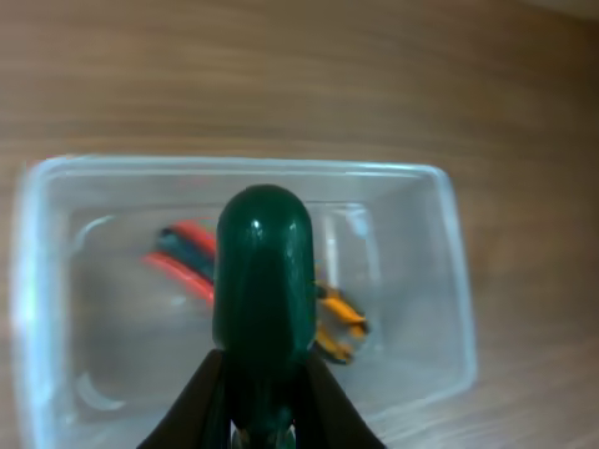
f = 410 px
Input: please estimate depth for the surface at (162, 161)
Report lengths in centimetres.
Output: 24.5 cm
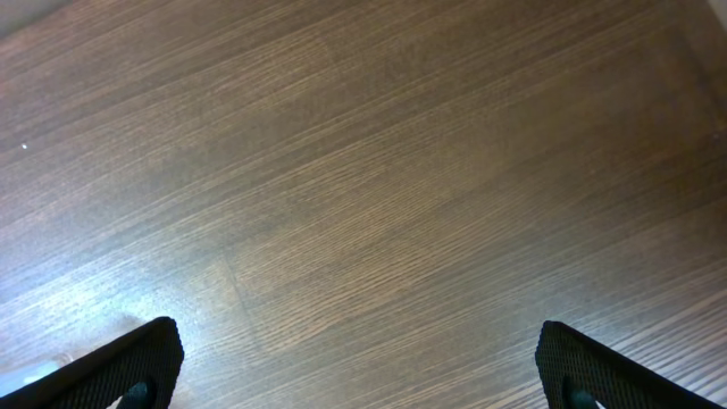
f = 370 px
Input: please estimate depth for the surface at (142, 59)
Report lengths in centimetres.
Output: 34.5 cm
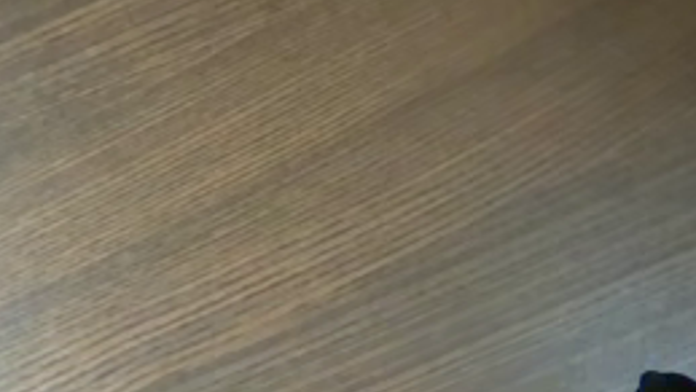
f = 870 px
Input: please estimate depth for the surface at (28, 253)
Report lengths in centimetres.
Output: 31.8 cm
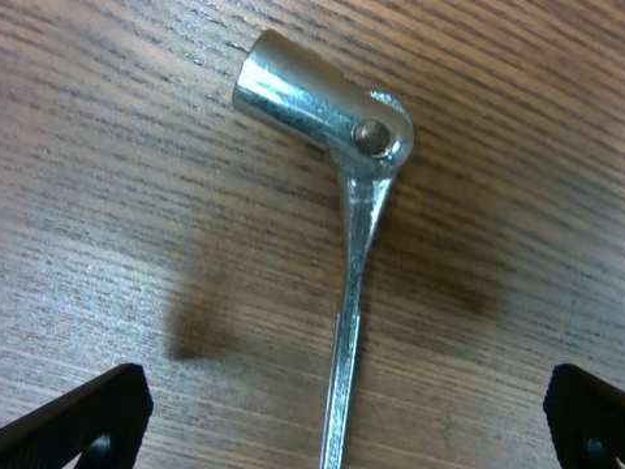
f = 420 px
Input: please estimate depth for the surface at (344, 166)
Report lengths in centimetres.
Output: 8.9 cm
